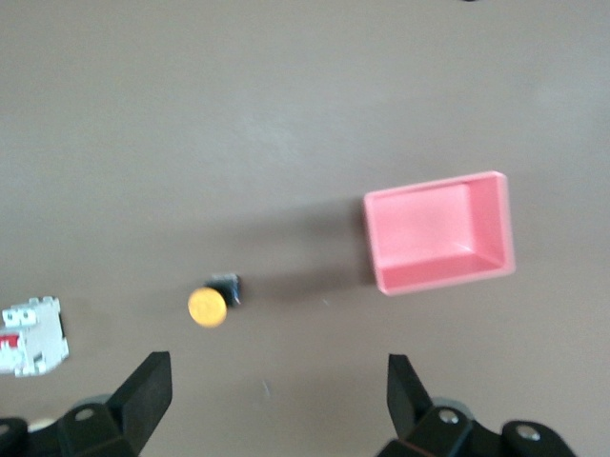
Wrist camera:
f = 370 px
In the real scene, pixel (171, 208) and pixel (382, 56) are separated by 30.7 centimeters, point to point.
Pixel (476, 144) has a depth from the camera of 44.3 centimeters.
The direct distance between pixel (200, 243) and pixel (476, 144) works out to 35.4 centimeters.
From the viewpoint of this photo, pixel (200, 243) is 44.9 centimeters away.
The camera sees pixel (382, 56) at a depth of 42.6 centimeters.
